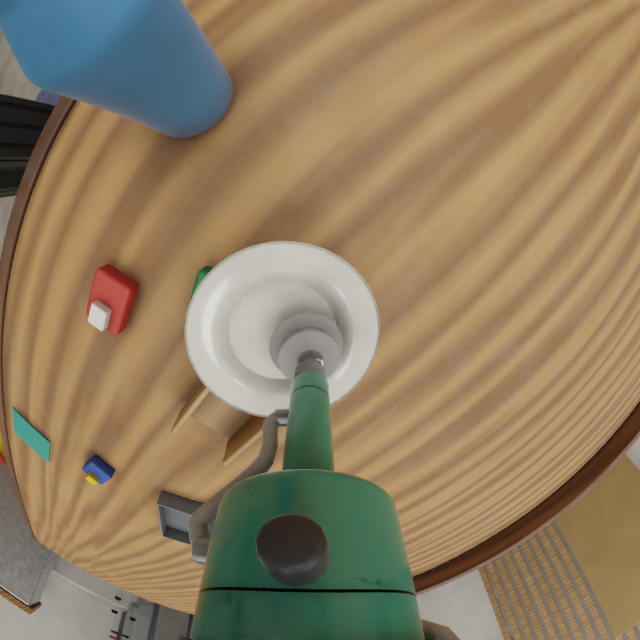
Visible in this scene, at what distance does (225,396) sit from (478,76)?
32.2 centimetres

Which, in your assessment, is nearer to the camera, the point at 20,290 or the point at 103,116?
the point at 103,116

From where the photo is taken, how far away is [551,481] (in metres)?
0.42

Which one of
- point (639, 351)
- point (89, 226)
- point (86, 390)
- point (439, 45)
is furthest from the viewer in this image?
point (639, 351)

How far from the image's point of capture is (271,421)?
0.11 meters

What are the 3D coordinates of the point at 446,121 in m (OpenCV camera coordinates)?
(0.098, -0.154, 0.170)

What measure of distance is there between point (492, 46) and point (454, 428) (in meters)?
0.40

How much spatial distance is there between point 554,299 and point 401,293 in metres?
0.19

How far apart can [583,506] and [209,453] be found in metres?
4.12

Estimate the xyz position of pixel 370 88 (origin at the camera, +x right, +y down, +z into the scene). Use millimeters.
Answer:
(37, -170, 159)

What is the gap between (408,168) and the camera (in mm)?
186

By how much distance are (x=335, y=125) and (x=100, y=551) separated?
1176 millimetres

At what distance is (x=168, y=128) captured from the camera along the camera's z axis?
0.13m

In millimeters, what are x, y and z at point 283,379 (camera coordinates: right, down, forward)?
(-25, 41, 193)

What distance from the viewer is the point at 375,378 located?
25.6 centimetres

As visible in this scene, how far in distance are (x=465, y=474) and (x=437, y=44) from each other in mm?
507

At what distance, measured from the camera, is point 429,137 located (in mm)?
176

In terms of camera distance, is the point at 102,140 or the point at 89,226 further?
the point at 89,226

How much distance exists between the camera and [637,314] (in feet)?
0.85

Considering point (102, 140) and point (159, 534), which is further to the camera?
point (159, 534)

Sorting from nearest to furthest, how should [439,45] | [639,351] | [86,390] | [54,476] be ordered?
[439,45]
[86,390]
[639,351]
[54,476]

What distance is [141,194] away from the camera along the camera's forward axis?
0.585 ft

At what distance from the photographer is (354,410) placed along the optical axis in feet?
0.88
